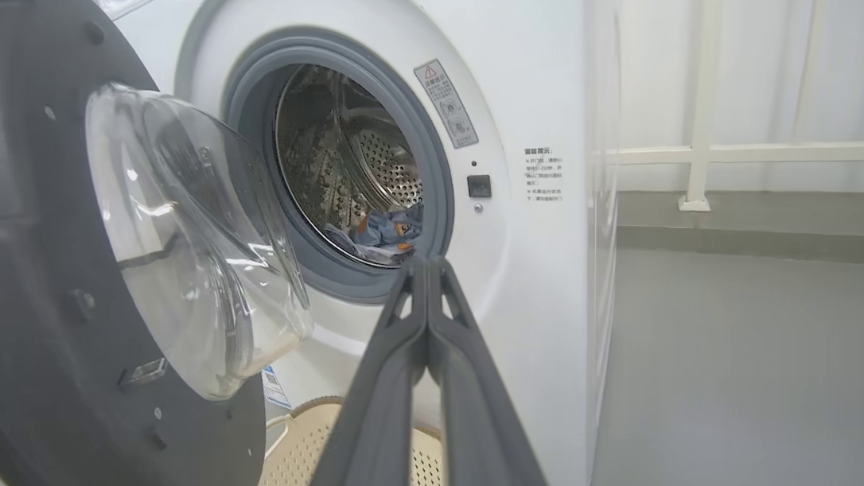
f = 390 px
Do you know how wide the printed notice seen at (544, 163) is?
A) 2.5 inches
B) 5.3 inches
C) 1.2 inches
C) 1.2 inches
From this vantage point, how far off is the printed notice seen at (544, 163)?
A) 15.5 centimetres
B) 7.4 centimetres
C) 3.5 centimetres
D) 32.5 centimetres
D) 32.5 centimetres
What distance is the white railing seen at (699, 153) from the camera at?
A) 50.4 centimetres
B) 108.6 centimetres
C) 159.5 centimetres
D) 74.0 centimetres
B) 108.6 centimetres
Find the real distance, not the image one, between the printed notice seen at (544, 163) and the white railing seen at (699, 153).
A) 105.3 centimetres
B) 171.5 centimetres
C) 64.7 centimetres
A) 105.3 centimetres
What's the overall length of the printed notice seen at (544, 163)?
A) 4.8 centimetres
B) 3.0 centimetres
A) 4.8 centimetres
